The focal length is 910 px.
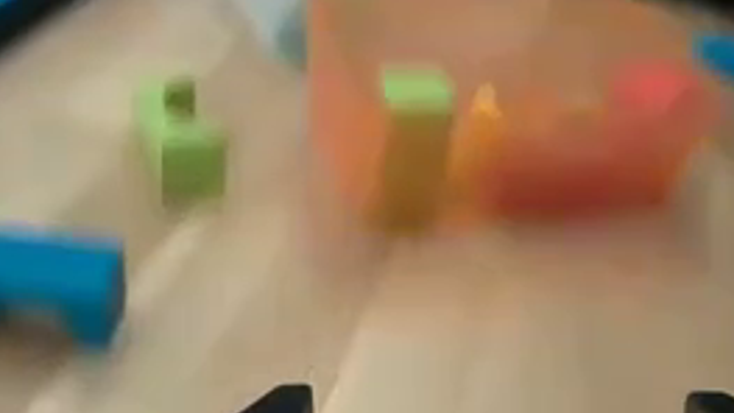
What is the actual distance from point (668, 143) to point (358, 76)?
150 millimetres

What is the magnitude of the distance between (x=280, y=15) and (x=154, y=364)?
24.6cm

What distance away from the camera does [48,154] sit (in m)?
0.44

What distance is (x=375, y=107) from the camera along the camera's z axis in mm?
391

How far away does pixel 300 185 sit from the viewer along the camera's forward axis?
0.44 m

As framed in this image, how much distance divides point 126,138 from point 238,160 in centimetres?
5.7

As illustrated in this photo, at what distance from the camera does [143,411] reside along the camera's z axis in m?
0.32

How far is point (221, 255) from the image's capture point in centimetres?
39.3

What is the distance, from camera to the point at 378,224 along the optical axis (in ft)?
1.38

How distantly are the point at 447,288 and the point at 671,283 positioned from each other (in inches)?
4.23

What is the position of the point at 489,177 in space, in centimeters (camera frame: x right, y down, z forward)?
(5.6, -1.3, 41.0)

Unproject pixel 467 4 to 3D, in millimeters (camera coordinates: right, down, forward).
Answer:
(54, -108, 493)

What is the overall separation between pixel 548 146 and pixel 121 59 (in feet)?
0.81

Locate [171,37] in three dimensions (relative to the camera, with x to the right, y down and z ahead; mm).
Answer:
(-113, -98, 540)

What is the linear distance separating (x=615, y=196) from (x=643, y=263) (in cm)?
4.1

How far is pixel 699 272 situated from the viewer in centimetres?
42.1

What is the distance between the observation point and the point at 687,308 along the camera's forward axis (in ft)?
1.31

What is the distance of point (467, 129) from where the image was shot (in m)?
0.40
